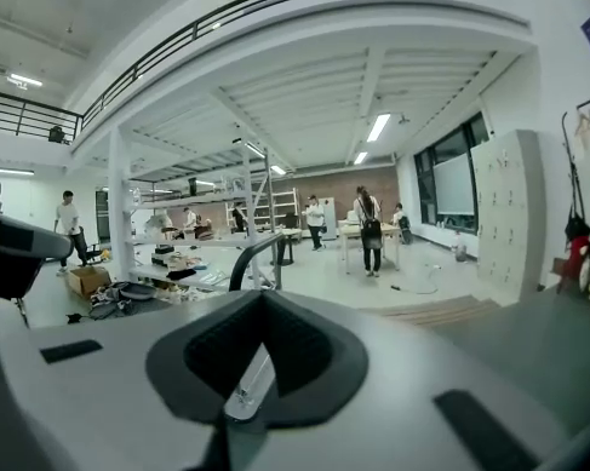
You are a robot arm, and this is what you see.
| extra depth of the spot at pixel 387,159 over the spot at pixel 114,159 (metres) | 3.3 |
| lens-to-spot at pixel 301,103 distance (metres) | 2.4 |
| sensor-to-spot at pixel 311,150 distance (metres) | 4.6 |
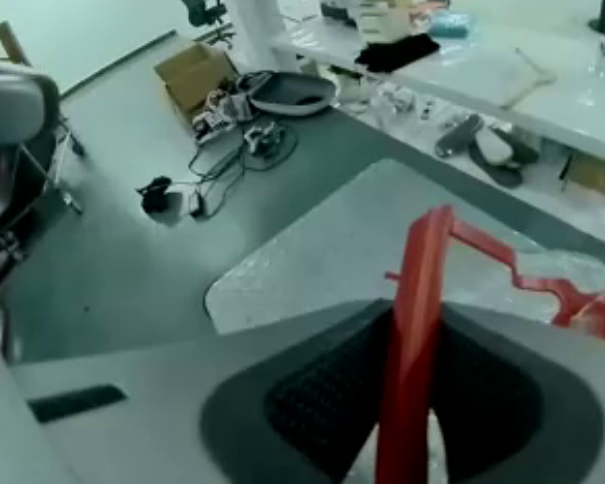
| extra depth of the spot at pixel 357,135 over the spot at pixel 525,154 (metres) | 0.3 |
| lens-to-spot at pixel 272,69 distance (metres) | 1.8 |
| sensor-to-spot at pixel 402,236 distance (metres) | 0.7 |
